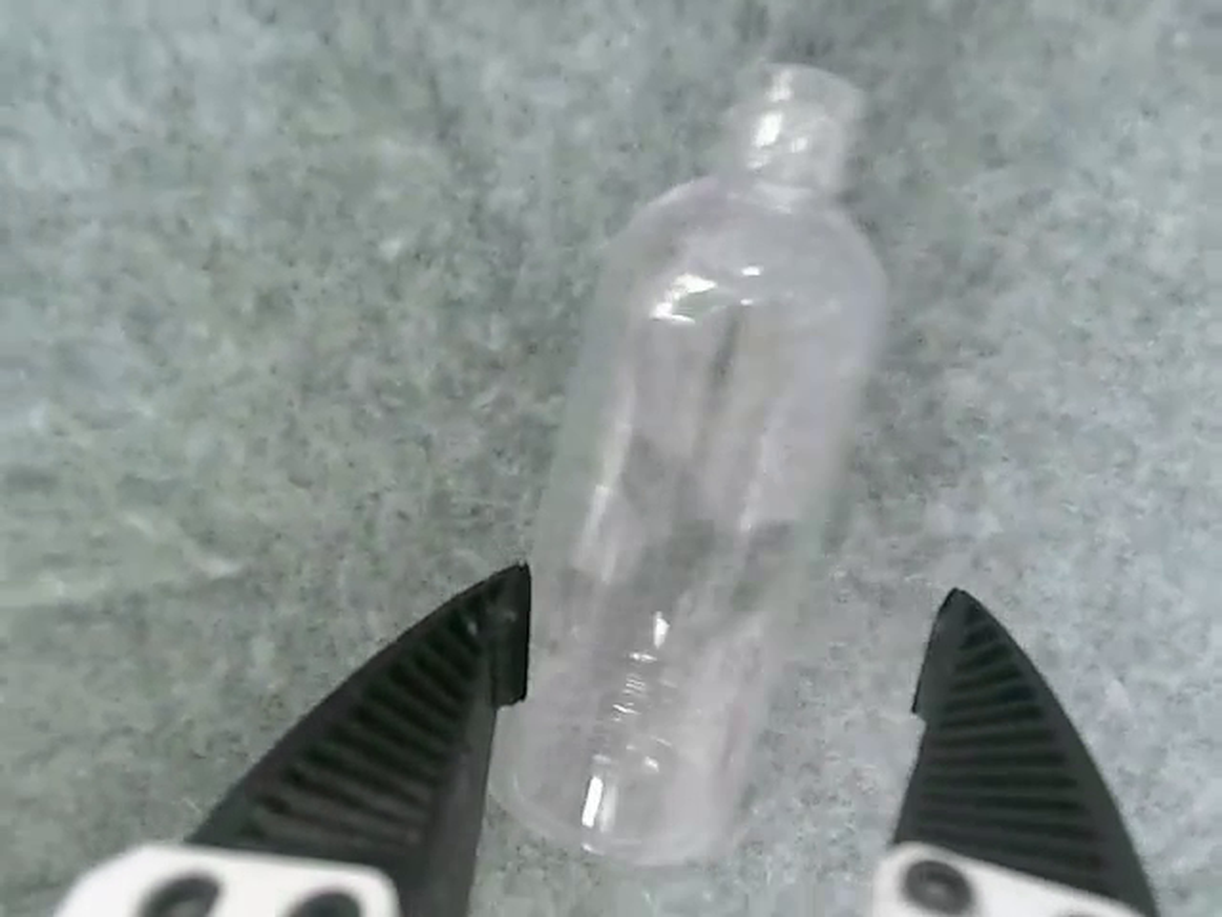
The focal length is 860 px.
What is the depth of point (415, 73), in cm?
13.3
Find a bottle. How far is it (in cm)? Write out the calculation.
Location: (736, 325)
Endpoints: (585, 848), (809, 70)
Apparent size = √((809 − 585)² + (848 − 70)²) = 810 px
Actual size ≈ 14.4 cm
Distance from the camera = focal length × actual size ÷ apparent size = 860 × 14.4 ÷ 810 = 15.3 cm
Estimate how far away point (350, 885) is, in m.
0.07
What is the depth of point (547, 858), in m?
0.16
